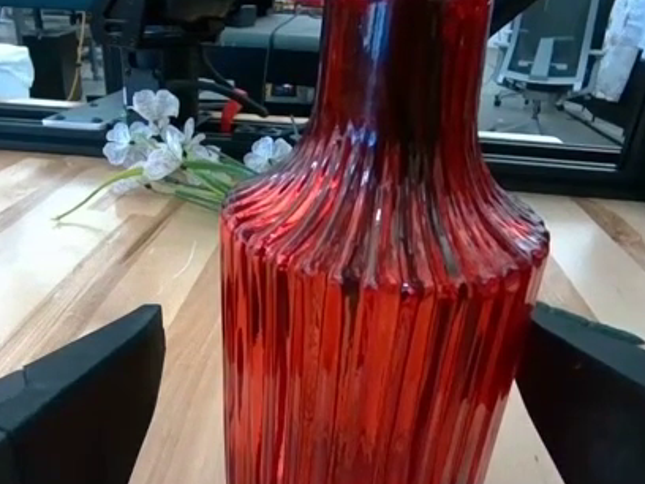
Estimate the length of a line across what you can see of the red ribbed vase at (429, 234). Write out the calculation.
Actual size ≈ 5.3 cm
Opposite edges: (220, 234), (549, 234)
Size in pixels = 549 - 220 = 329 px
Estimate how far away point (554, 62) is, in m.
3.168
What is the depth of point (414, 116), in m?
0.075
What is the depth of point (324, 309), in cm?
7.3
